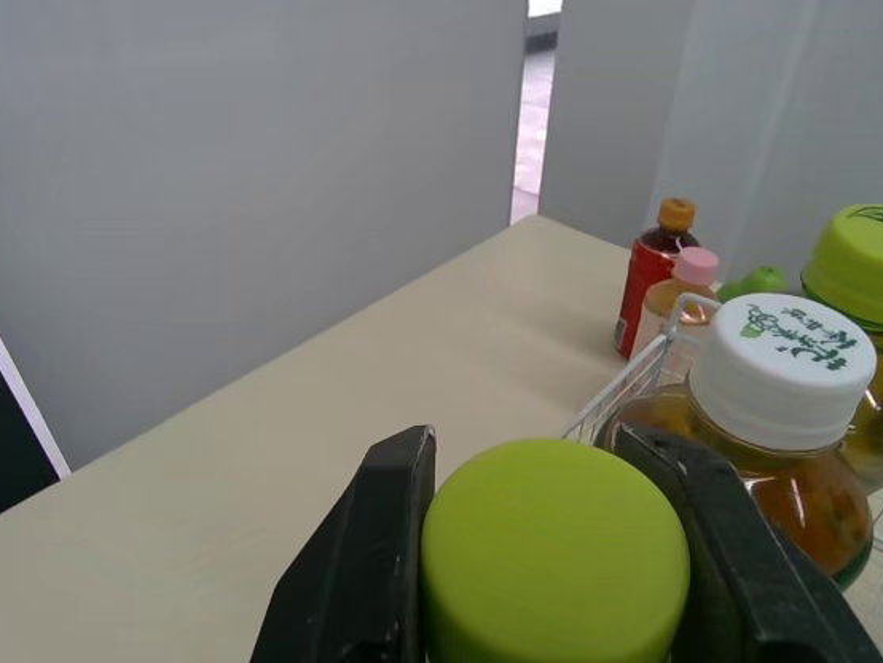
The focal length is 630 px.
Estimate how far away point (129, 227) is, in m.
0.562
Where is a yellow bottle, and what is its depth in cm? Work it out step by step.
Location: (557, 558)
Endpoints: (424, 602), (684, 602)
Span in pixels = 684 - 424 = 260 px
Real span ≈ 2.8 cm
Distance from the camera = focal length · real span / span in pixels = 630 · 2.8 / 260 = 6.8 cm
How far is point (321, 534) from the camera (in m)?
0.070
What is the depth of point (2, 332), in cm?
52.0
